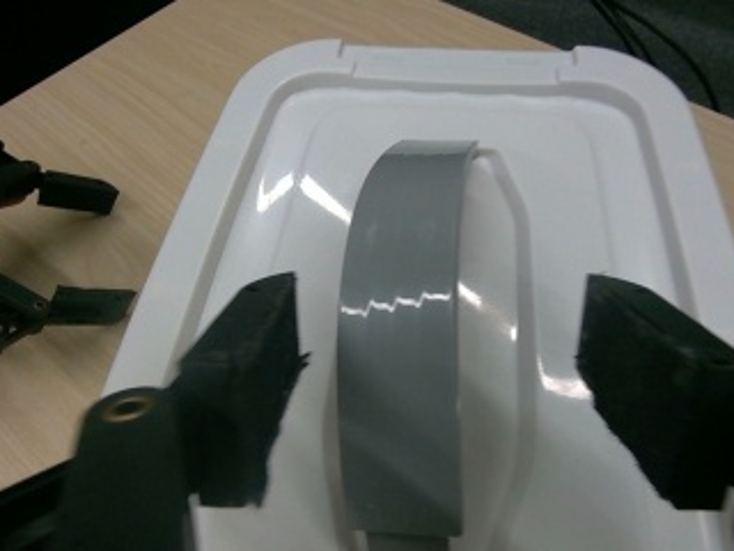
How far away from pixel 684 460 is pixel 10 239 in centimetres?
39.3

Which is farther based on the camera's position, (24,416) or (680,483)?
(24,416)

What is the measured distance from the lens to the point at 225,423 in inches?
2.66

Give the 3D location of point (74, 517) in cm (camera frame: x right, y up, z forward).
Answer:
(-2.7, -2.3, 4.8)

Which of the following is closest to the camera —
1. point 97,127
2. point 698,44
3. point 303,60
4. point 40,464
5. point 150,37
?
point 303,60

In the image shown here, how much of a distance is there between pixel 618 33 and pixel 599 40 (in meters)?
0.060

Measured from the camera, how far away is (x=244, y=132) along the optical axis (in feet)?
0.614

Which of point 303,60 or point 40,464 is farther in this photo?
point 40,464

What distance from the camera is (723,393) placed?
6.4 centimetres

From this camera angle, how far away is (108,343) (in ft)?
0.966

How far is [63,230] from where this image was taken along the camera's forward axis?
0.340m

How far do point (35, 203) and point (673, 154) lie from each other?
38.3cm

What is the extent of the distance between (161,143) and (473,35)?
26.5 centimetres

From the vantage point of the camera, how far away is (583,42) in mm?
1383

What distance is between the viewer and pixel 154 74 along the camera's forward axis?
417mm

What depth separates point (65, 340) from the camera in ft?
0.977

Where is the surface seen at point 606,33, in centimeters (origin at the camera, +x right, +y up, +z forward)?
(69.7, 70.3, 139.9)

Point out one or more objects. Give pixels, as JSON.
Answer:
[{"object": "lid", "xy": [645, 161]}]
